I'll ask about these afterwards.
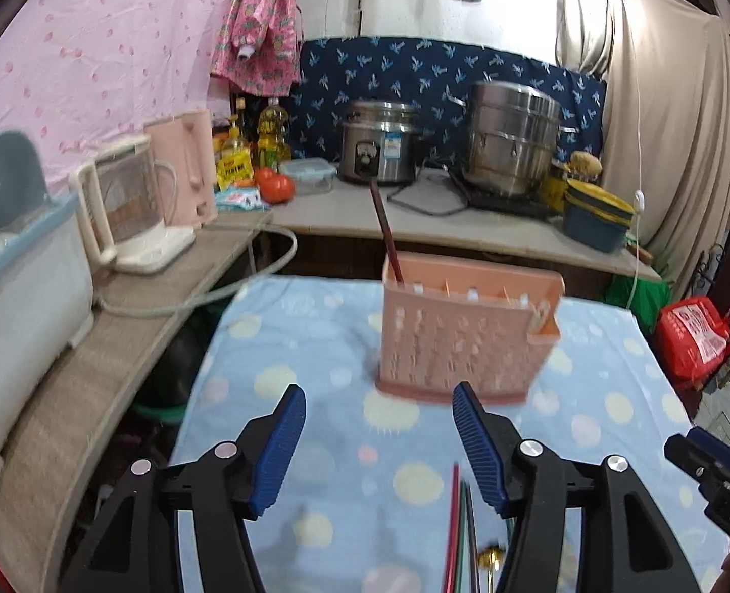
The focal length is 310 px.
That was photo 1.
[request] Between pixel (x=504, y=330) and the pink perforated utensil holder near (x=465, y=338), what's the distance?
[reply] The distance from pixel (x=504, y=330) to the pink perforated utensil holder near (x=465, y=338) is 3.7 centimeters.
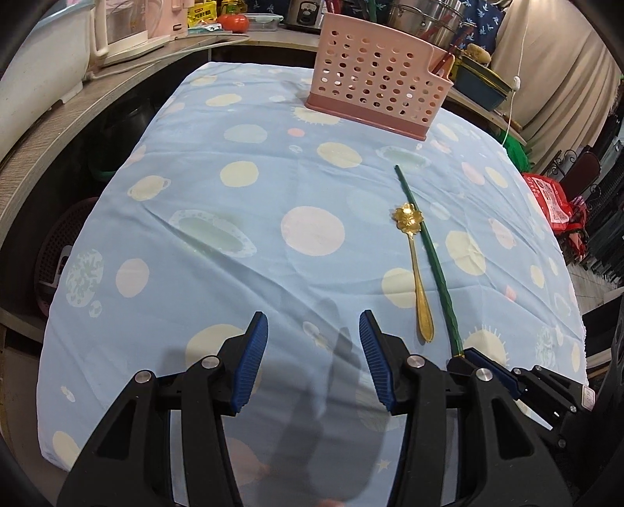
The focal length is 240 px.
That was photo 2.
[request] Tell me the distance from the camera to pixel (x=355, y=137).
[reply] The camera's distance to pixel (x=355, y=137) comes out to 26.1 centimeters.
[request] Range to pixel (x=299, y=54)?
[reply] Pixel (x=299, y=54) lies at roughly 48.6 centimeters from the camera.
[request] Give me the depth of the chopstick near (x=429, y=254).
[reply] In camera coordinates, the chopstick near (x=429, y=254) has a depth of 18.7 centimeters.
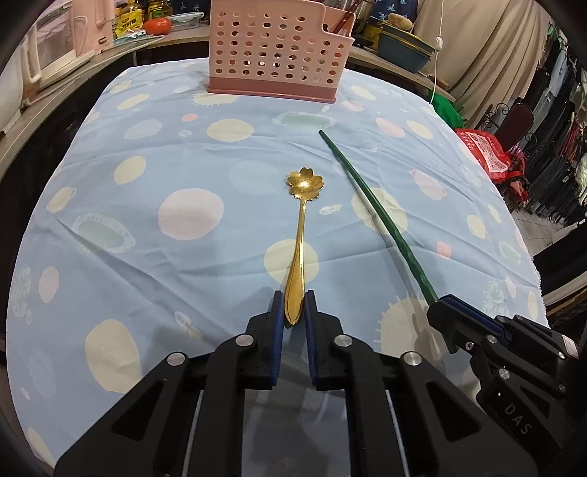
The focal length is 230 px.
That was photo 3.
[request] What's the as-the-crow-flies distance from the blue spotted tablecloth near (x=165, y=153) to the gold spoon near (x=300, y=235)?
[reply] The vector from the blue spotted tablecloth near (x=165, y=153) to the gold spoon near (x=300, y=235) has a length of 14.4 centimeters.
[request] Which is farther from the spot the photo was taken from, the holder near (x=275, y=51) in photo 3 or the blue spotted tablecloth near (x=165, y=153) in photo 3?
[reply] Comparing how far the holder near (x=275, y=51) in photo 3 and the blue spotted tablecloth near (x=165, y=153) in photo 3 are from the camera, the farther is the holder.
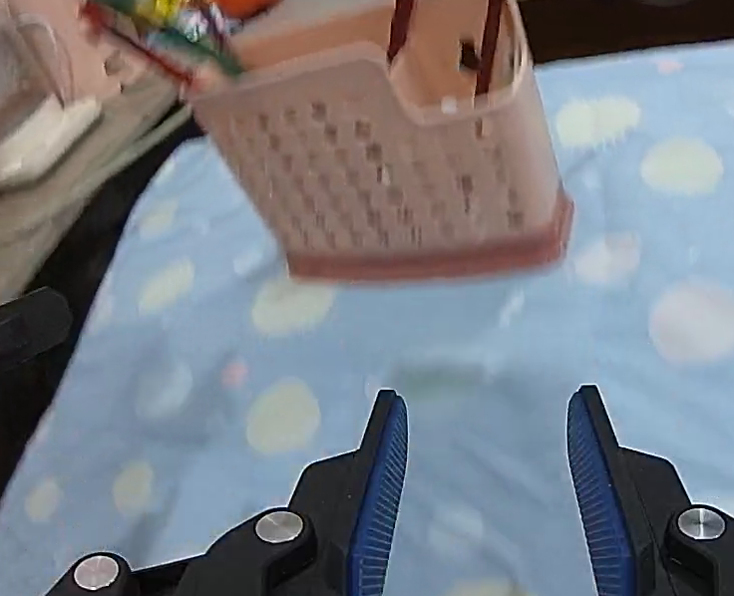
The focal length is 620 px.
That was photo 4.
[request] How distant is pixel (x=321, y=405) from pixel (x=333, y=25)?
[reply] Going straight from pixel (x=333, y=25) to pixel (x=321, y=405) covers 20.4 centimeters.
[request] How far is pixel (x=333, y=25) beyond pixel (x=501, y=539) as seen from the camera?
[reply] Pixel (x=333, y=25) is more remote from the camera than pixel (x=501, y=539) by 8.6 centimeters.
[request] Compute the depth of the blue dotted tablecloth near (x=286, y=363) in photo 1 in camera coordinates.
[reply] The range from the camera to the blue dotted tablecloth near (x=286, y=363) in photo 1 is 36.9 centimeters.
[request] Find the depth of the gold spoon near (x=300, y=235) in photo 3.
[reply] In camera coordinates, the gold spoon near (x=300, y=235) in photo 3 has a depth of 15.3 centimeters.
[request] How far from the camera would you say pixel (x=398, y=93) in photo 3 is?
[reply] The z-distance from the camera to pixel (x=398, y=93) in photo 3 is 39.5 centimeters.
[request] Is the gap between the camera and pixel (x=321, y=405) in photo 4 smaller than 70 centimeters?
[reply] Yes
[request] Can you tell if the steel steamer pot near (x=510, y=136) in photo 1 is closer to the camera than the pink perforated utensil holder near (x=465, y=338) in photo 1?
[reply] No
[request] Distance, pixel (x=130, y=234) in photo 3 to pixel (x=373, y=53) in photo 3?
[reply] The segment joining pixel (x=130, y=234) in photo 3 and pixel (x=373, y=53) in photo 3 has a length of 93.5 centimeters.
